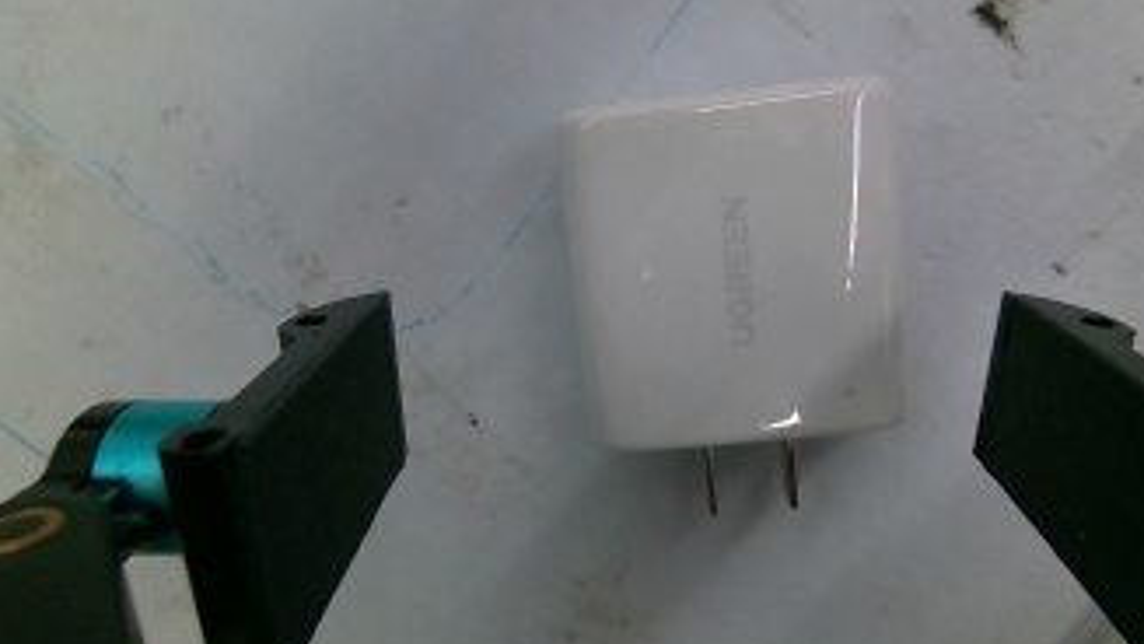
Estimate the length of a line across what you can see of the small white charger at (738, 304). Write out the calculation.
Real span ~ 4.7 cm
Edges: (721, 97), (749, 439)
Span in the image = sqrt((749 - 721)**2 + (439 - 97)**2) = 343 px
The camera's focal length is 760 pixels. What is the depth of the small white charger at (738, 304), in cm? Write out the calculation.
Distance = focal length * real span / span in the image = 760 * 4.7 / 343 = 10.4 cm
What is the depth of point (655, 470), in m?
0.138
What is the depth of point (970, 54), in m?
0.123
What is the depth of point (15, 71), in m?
0.133
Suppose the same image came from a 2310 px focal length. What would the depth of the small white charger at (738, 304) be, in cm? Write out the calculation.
Distance = focal length * real span / span in the image = 2310 * 4.7 / 343 = 31.7 cm
